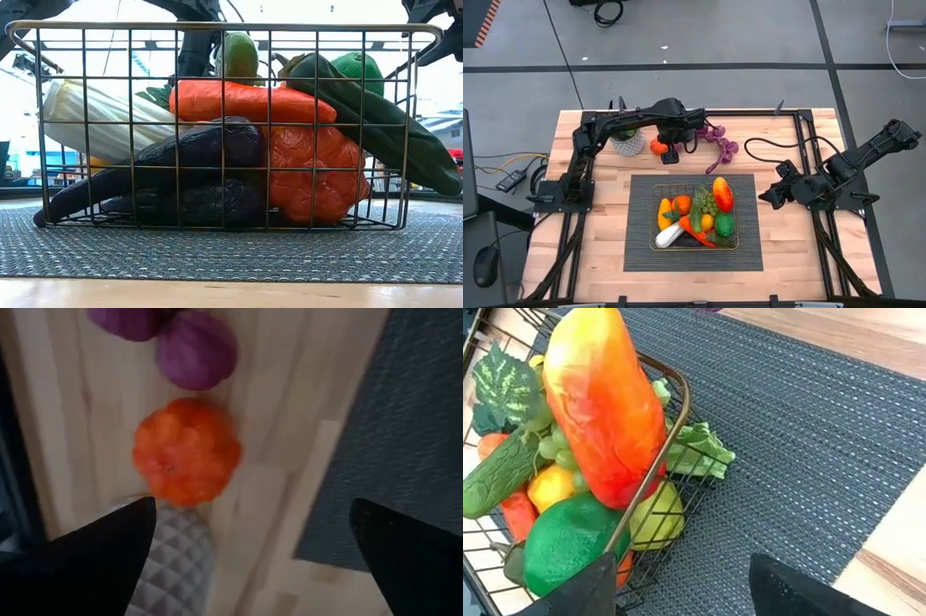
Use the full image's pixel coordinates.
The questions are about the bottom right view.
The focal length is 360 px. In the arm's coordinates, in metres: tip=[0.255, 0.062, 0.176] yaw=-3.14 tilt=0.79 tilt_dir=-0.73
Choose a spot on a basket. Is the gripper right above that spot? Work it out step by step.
Basket: at (685, 399)
Where the gripper would land: (820, 561)
Error right in the picture ≈ -0.038 m
Error up in the picture ≈ 0.088 m
Picture right, in the arm's axes = (cos(yaw), sin(yaw)) = (cos(-3.14), sin(-3.14)) = (-1.000, -0.002)
Picture up, in the arm's axes = (-sin(yaw), cos(yaw)) = (0.002, -1.000)
Move = error right × picture right + error up × picture up = -0.038 × (-1.000, -0.002) + 0.088 × (0.002, -1.000) = (0.038, -0.088) m
Target = tip + move = (0.255, 0.062) + (0.038, -0.088) = (0.293, -0.026) m
Distance to move = √(0.038² + (-0.088)²) = 0.096 m
Lined up (within 0.02 m)? 0.096 ≥ 0.02, so no
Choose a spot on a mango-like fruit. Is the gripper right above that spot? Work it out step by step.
Mango-like fruit: at (603, 407)
Where the gripper would land: (820, 561)
Error right in the picture ≈ -0.068 m
Error up in the picture ≈ 0.080 m
Picture right, in the arm's axes = (cos(yaw), sin(yaw)) = (cos(-3.14), sin(-3.14)) = (-1.000, -0.002)
Picture up, in the arm's axes = (-sin(yaw), cos(yaw)) = (0.002, -1.000)
Move = error right × picture right + error up × picture up = -0.068 × (-1.000, -0.002) + 0.080 × (0.002, -1.000) = (0.068, -0.080) m
Target = tip + move = (0.255, 0.062) + (0.068, -0.080) = (0.323, -0.018) m
Distance to move = √(0.068² + (-0.080)²) = 0.105 m
Lined up (within 0.02 m)? 0.105 ≥ 0.02, so no
